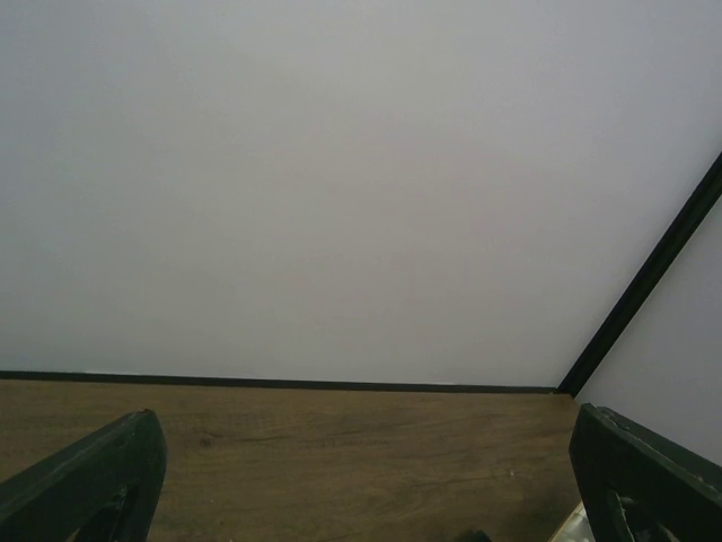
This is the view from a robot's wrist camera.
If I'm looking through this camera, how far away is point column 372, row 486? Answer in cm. 53.6 centimeters.
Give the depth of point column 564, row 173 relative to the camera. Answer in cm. 65.9 centimeters.
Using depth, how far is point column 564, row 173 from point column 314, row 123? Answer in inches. 15.5 inches.
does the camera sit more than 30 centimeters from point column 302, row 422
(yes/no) Yes.
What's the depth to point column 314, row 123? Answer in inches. 19.4 inches.
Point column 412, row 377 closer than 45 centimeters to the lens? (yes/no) No.
